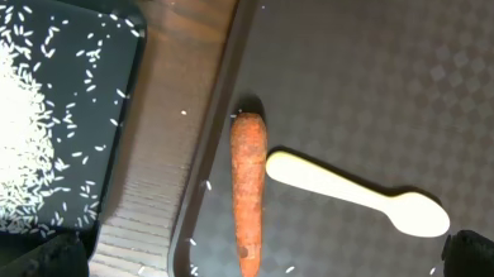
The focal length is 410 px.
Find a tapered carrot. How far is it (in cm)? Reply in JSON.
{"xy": [248, 191], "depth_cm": 29.5}
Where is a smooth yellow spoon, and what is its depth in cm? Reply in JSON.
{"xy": [355, 195], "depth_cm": 33.2}
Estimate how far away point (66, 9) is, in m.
0.29
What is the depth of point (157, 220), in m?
0.31
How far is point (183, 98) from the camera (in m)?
0.31
